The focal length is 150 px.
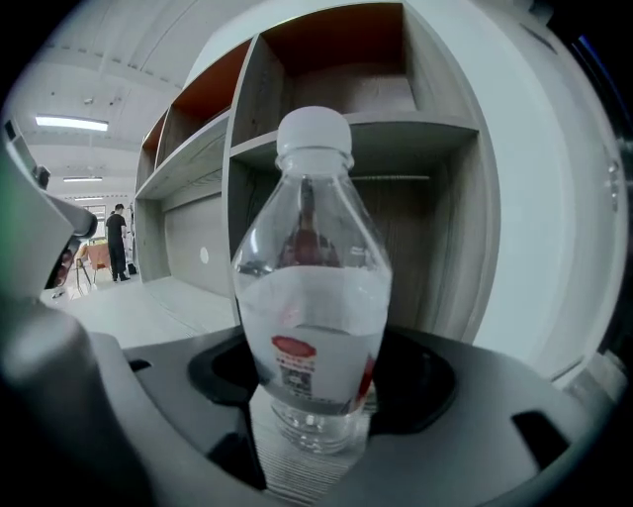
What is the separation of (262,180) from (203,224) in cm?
30.1

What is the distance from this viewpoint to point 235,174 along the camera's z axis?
0.149 metres

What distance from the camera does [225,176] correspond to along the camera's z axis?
0.467 ft

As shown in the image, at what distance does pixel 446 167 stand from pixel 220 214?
1.460 ft

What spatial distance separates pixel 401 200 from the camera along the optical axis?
0.212 m

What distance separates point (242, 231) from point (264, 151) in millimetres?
94

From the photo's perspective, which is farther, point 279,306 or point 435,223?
point 435,223

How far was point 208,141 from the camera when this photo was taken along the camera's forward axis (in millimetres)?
173

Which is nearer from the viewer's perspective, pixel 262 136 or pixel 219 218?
pixel 262 136

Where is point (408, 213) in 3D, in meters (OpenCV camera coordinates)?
(0.145, -0.062, 0.212)

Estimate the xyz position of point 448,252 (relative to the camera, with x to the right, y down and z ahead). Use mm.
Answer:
(157, -1, 146)

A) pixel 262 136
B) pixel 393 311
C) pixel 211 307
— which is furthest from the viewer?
pixel 211 307

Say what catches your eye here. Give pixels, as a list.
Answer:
- clear bottle (316, 297)

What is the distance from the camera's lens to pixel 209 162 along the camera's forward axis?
0.804ft

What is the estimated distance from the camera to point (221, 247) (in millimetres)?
348

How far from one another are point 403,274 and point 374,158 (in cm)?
18.3

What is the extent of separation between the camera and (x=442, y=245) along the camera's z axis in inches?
6.35

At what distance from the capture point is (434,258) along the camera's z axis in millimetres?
185
